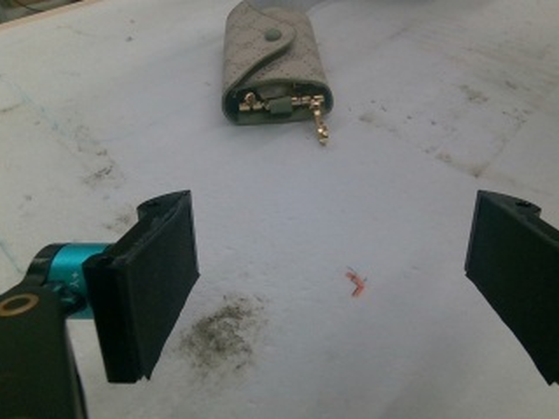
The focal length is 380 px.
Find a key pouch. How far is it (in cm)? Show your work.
Pixel: (276, 91)
Edge pixels: (225, 61), (323, 75)
Size in pixels = √((323 − 225)² + (75 − 61)²) = 99 px
True size ≈ 5.8 cm
Depth = focal length × true size / size in pixels = 380 × 5.8 / 99 = 22.3 cm
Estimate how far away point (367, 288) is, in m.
0.15
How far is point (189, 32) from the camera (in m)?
0.30
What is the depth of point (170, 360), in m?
0.13
